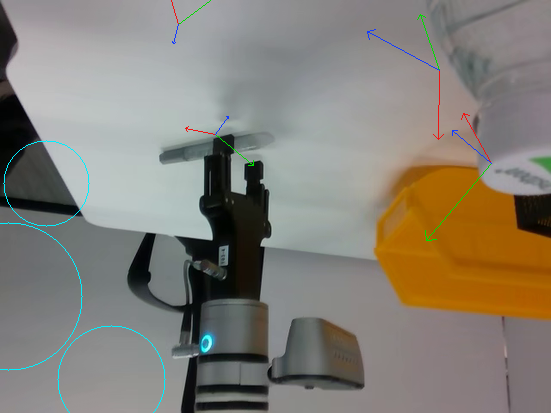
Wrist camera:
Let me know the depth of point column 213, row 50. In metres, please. The camera is 0.391 metres from point column 213, row 50.
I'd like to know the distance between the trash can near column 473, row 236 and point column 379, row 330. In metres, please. Roughly 0.392 metres in a straight line.
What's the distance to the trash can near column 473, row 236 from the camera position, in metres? Close to 0.491 metres.
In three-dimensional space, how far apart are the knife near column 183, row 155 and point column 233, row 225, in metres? That's roughly 0.127 metres.
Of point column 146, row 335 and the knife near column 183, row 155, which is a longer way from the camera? point column 146, row 335
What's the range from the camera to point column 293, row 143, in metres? About 0.511 metres.
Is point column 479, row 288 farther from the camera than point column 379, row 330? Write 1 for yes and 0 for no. 0
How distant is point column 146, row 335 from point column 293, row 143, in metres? Close to 2.277 metres.
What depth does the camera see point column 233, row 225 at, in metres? I'd estimate 0.443 metres.
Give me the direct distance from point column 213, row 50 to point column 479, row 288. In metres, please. About 0.406 metres, straight-line.
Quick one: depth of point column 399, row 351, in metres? Roughly 0.834 metres.
